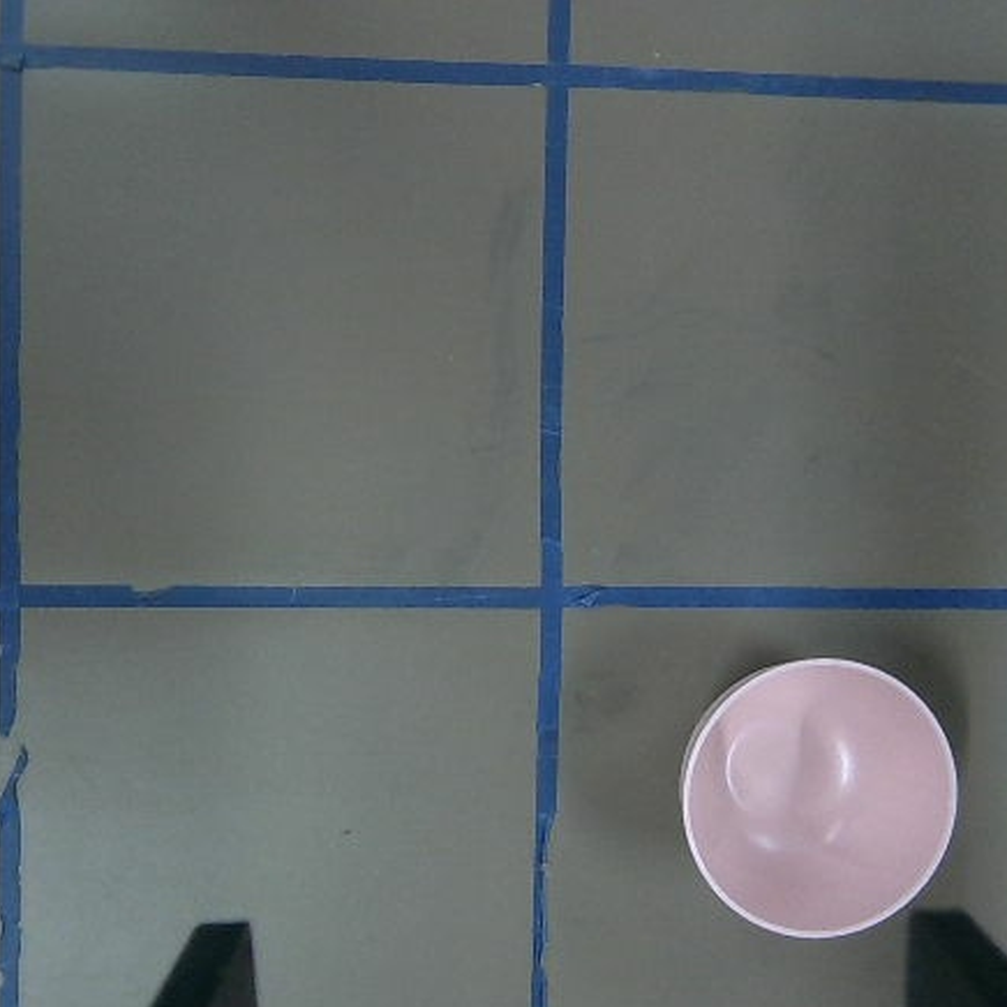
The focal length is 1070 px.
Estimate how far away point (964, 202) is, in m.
0.498
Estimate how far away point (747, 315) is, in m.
0.494
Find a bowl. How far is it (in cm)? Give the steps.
Pixel: (821, 772)
Edge pixels: (819, 659), (819, 936)
Apparent size = 936 - 659 = 277 px
True size ≈ 12.1 cm
Distance from the camera = focal length × true size / apparent size = 1070 × 12.1 / 277 = 46.7 cm
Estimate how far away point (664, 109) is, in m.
0.486
